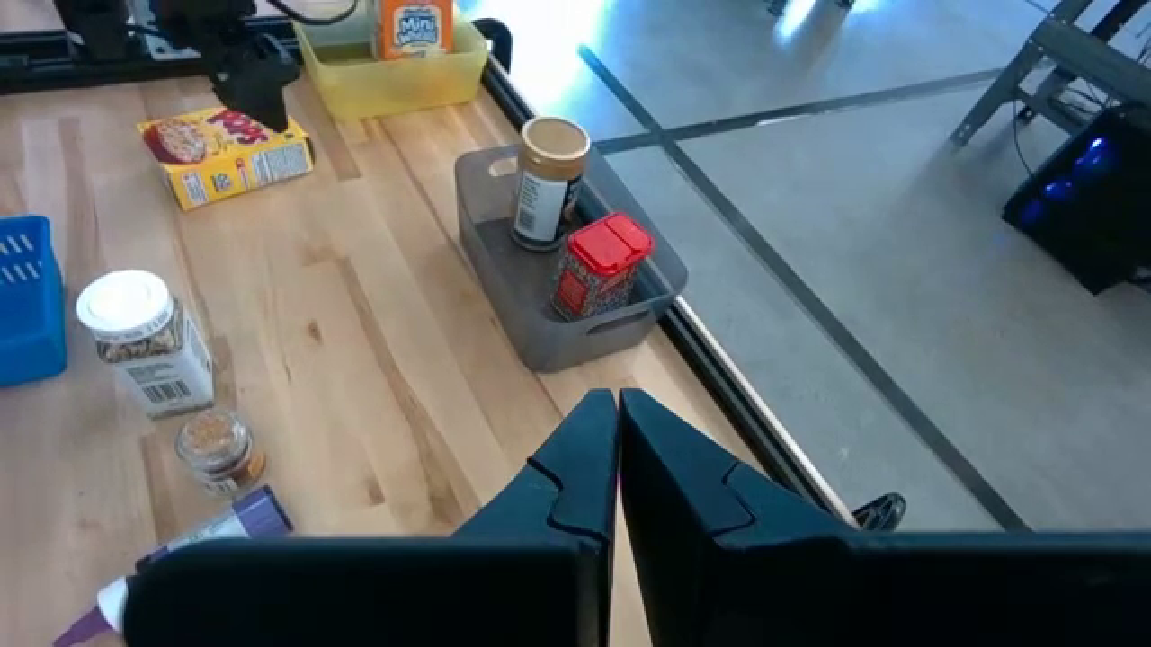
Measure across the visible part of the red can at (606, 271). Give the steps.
Real size ~ 6.2 cm
Endpoints: (565, 252), (633, 284)
Size in the image = sqrt((633 - 565)**2 + (284 - 252)**2) = 75 px
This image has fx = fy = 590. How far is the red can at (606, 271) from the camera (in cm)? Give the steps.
Depth = focal length * real size / size in the image = 590 * 6.2 / 75 = 48.8 cm
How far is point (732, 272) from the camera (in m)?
1.873
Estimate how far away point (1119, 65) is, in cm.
200.6
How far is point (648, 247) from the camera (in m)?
0.473
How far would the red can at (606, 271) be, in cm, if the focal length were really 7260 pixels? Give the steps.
Depth = focal length * real size / size in the image = 7260 * 6.2 / 75 = 600.2 cm
